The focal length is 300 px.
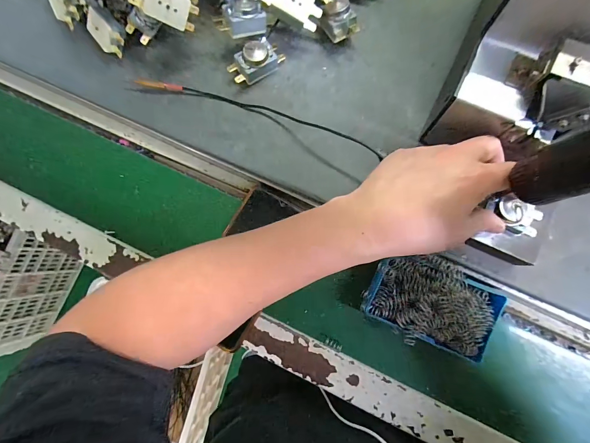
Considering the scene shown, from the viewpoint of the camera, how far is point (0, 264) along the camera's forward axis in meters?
0.808

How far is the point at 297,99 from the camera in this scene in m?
0.317

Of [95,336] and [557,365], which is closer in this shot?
[95,336]

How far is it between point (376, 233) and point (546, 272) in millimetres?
196

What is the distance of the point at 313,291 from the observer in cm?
32.7

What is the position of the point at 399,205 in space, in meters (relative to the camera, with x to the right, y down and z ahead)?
(0.071, -0.011, 0.204)

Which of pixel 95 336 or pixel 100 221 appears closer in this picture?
pixel 95 336

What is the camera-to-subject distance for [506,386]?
34.8 cm

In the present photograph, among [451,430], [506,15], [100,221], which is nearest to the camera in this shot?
[506,15]

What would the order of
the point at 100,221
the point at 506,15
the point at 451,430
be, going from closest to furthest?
the point at 506,15 < the point at 451,430 < the point at 100,221

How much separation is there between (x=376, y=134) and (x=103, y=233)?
1.063 feet

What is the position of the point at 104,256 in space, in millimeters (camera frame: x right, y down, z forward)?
(-216, 39, 341)

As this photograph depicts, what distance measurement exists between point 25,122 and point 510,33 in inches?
20.33

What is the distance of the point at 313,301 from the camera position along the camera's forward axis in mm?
325

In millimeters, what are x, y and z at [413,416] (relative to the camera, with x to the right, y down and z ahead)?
(117, 193, 297)

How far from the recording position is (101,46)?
1.067ft

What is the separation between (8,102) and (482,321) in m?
0.598

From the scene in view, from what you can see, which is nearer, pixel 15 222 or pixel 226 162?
pixel 226 162

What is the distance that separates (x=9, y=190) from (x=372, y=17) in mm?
468

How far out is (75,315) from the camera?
206 mm

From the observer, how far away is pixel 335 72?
0.318 meters

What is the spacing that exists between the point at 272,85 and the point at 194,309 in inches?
9.40

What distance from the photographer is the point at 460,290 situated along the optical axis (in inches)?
10.96
